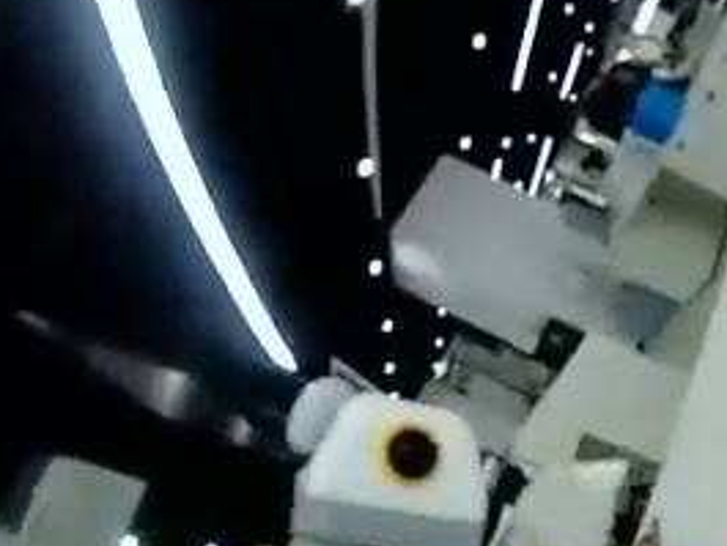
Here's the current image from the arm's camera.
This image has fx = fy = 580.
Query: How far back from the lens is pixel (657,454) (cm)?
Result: 179.2 cm
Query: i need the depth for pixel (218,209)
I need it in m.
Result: 2.608 m
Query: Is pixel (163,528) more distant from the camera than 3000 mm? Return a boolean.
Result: True
